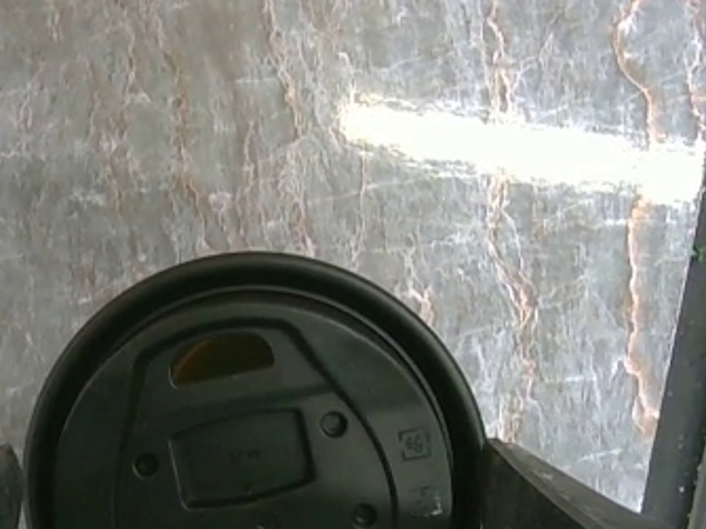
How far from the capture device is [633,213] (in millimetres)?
256

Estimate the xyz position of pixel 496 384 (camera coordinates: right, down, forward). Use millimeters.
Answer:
(42, 36, 249)

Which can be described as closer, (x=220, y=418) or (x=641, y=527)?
(x=641, y=527)

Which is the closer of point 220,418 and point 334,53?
point 220,418

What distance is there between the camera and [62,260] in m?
0.241

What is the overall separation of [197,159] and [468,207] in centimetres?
8.1

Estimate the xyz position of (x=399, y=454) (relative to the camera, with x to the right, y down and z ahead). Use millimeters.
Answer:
(8, 33, 143)

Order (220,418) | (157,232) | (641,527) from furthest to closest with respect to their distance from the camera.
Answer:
(157,232) → (220,418) → (641,527)

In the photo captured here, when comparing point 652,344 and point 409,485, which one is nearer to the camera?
point 409,485

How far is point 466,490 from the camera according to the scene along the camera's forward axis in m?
0.151

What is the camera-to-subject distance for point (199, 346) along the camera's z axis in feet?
0.467

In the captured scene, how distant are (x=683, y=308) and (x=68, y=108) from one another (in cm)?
19.2

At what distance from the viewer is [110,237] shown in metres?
0.243

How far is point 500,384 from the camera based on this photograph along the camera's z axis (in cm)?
25.0

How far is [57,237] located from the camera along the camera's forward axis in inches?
9.51

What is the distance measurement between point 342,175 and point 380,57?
0.036m

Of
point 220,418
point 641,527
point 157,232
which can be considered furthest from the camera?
point 157,232

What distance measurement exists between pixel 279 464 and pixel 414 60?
0.486 feet

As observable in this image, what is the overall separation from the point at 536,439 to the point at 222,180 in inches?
4.76

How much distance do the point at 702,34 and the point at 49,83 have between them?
19.2 cm

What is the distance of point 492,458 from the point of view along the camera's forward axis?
0.142 m

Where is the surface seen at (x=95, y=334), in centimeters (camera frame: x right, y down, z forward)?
(-4.8, 1.3, 14.9)

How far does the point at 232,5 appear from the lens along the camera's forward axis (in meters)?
0.250
